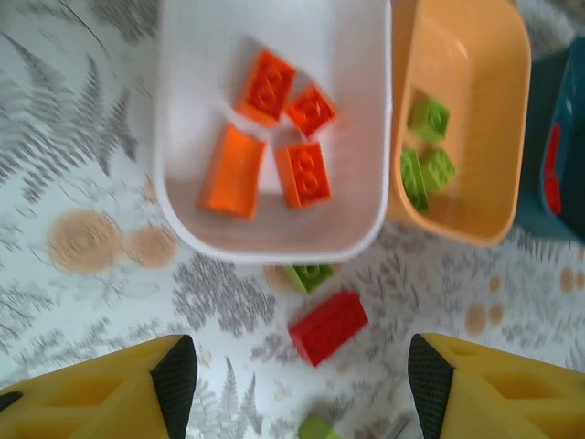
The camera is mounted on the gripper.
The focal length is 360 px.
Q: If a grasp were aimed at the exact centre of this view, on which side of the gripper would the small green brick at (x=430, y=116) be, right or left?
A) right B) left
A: A)
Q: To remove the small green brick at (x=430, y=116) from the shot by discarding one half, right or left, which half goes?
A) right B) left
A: A)
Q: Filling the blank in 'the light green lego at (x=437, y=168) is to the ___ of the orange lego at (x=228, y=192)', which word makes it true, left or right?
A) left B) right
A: B)
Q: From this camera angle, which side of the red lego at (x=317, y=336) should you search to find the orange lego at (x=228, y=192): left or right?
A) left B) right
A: A)
